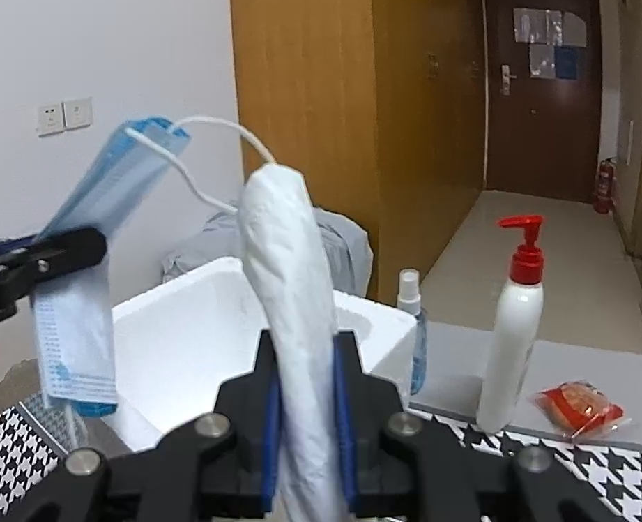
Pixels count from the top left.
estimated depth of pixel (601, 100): 280.8 centimeters
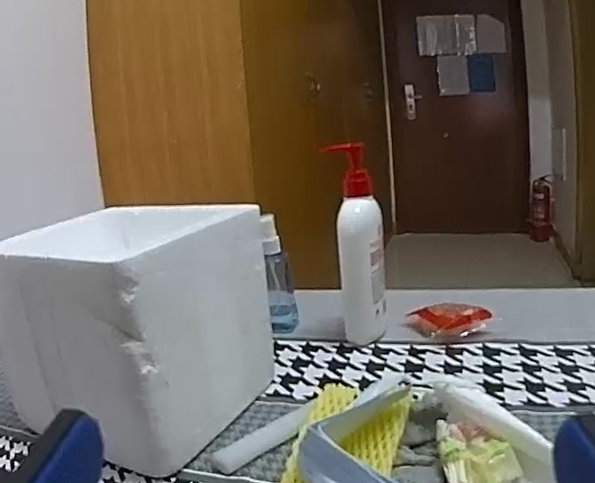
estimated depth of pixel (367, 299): 52.6 centimeters
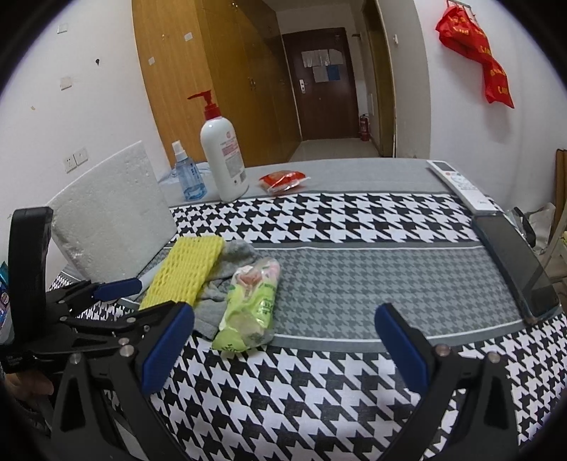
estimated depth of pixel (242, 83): 142.3 centimeters
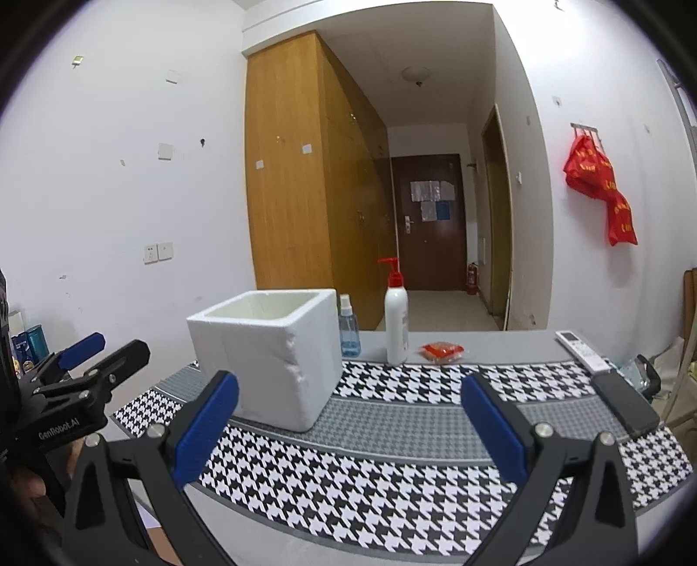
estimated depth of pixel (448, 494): 20.3 centimeters
